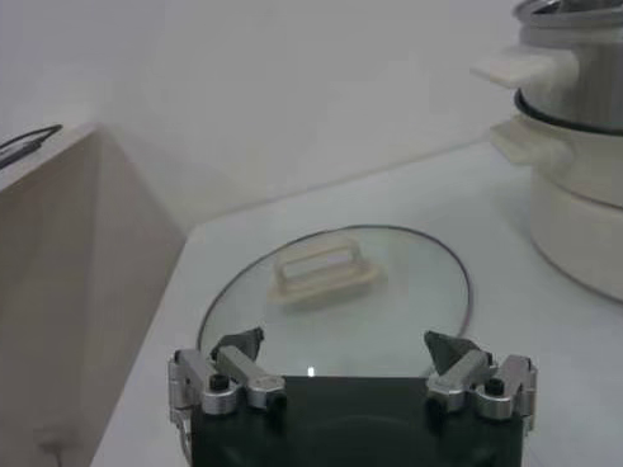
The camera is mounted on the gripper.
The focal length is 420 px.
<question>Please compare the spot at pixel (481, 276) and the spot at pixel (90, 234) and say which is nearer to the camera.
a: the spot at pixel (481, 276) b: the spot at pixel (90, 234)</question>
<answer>a</answer>
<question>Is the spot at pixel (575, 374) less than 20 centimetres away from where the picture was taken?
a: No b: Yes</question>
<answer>a</answer>
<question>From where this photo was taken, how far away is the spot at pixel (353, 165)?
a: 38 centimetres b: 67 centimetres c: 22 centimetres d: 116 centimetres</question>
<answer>b</answer>
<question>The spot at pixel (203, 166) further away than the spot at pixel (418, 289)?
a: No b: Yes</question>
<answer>b</answer>
